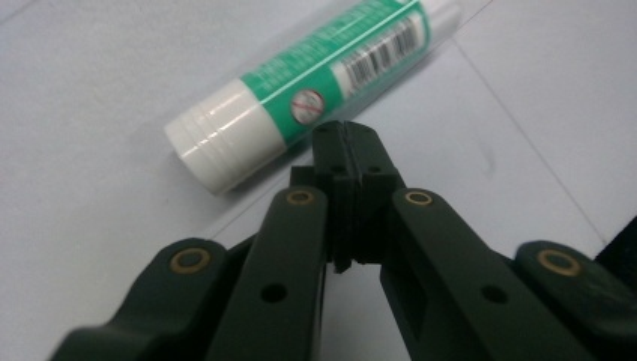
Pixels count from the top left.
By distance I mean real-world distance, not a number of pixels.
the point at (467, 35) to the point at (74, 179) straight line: 147 millimetres.
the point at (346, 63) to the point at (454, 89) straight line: 49 millimetres.
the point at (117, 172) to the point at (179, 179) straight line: 19 millimetres.
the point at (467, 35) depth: 124 millimetres.
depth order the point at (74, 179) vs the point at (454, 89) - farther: The point at (454, 89).
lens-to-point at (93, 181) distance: 103 millimetres.
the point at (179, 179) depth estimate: 107 millimetres.
